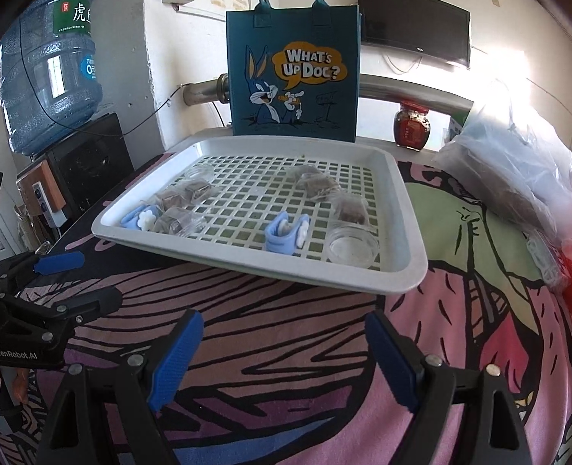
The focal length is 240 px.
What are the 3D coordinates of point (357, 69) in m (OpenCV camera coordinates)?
(0.127, -0.294, 0.332)

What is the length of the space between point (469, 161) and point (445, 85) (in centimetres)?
137.2

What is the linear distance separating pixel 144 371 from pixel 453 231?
0.287m

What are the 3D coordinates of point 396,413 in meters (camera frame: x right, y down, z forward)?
(0.065, 0.103, 0.095)

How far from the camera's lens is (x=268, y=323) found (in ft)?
0.491

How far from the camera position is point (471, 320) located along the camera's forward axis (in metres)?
0.134

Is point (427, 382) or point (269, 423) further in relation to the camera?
point (269, 423)

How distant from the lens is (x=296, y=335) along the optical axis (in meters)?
0.142

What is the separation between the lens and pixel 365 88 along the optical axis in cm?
43.6

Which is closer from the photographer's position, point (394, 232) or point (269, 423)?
point (269, 423)

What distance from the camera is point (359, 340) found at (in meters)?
0.136

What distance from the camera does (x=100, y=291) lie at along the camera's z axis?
113 millimetres

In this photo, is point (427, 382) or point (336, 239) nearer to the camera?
point (427, 382)

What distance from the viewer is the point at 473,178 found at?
26.7 cm

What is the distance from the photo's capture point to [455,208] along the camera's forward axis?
0.827 ft

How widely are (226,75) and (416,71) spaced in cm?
129.9

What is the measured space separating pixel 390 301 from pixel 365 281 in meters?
0.046

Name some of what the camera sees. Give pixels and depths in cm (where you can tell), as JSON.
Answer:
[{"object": "white perforated tray", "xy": [248, 268], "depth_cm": 14.3}, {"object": "water bottle", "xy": [46, 73]}, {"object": "bulky clear plastic bag", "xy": [517, 173]}, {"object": "red jar", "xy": [412, 125], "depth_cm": 39.9}, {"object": "blue cartoon tote bag", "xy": [295, 73], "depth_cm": 37.8}]
